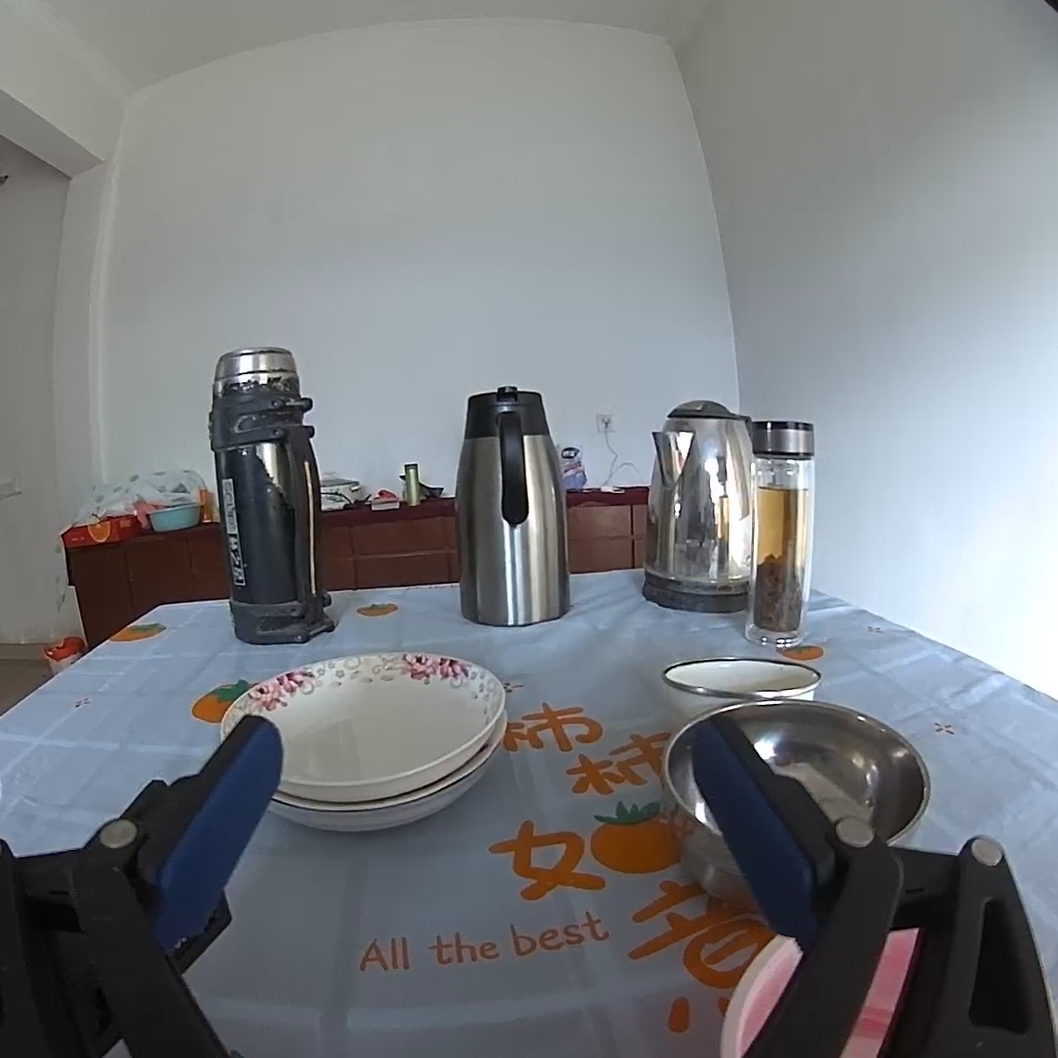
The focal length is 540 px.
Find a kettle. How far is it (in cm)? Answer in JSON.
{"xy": [511, 509], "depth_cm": 52.8}
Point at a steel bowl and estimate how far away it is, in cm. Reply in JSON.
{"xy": [851, 762], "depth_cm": 20.6}
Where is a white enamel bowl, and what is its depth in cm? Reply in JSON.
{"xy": [404, 809], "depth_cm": 24.1}
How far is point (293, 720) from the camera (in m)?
0.346
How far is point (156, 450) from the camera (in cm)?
249.5
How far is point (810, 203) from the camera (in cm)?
158.7
